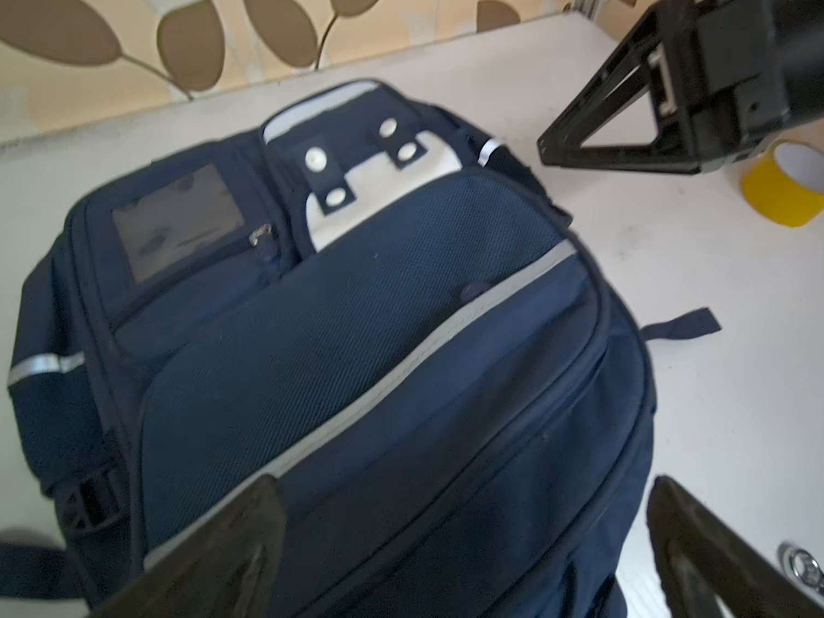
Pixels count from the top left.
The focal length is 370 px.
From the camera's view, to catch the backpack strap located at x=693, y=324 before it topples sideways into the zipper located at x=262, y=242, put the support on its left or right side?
Left.
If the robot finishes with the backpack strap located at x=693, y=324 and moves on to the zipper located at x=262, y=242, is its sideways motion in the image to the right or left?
Left.
